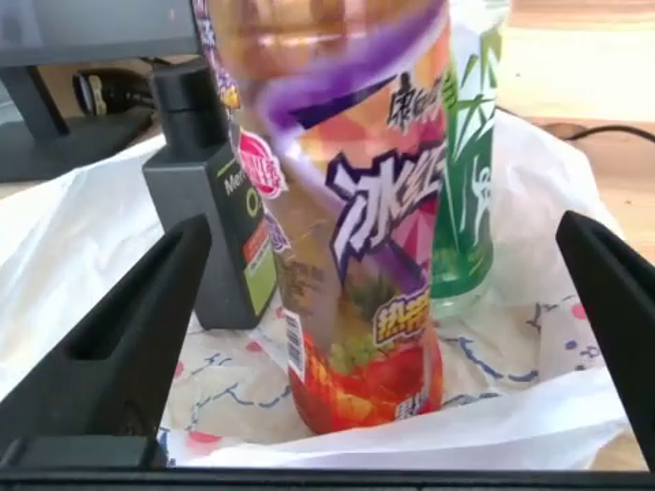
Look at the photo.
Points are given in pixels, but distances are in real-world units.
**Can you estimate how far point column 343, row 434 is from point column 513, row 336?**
approx. 4.0 in

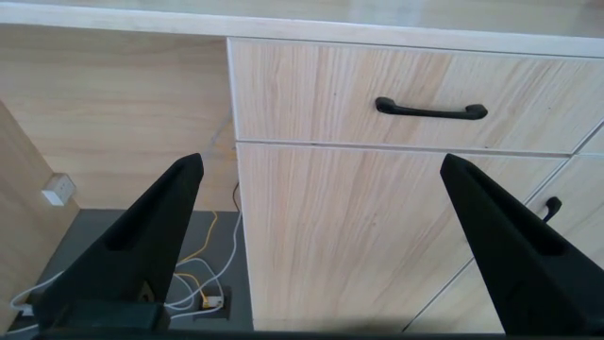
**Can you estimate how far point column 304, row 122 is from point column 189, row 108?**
approx. 23.4 in

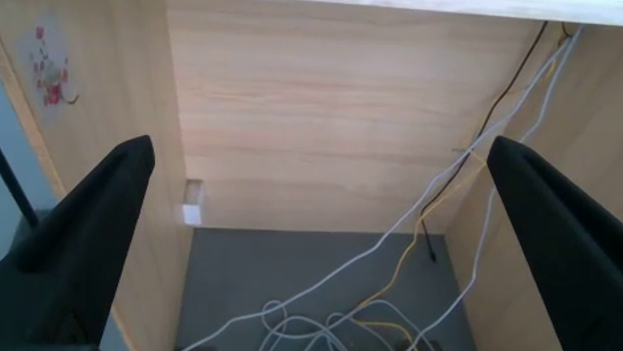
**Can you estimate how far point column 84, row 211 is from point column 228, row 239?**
approx. 42.6 in

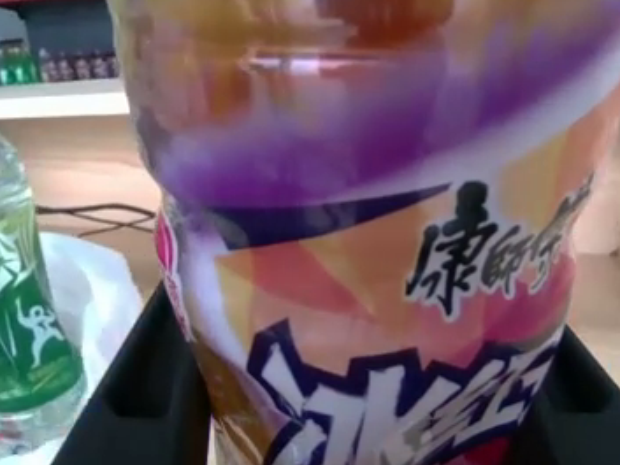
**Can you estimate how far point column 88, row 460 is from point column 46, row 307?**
approx. 11.9 in

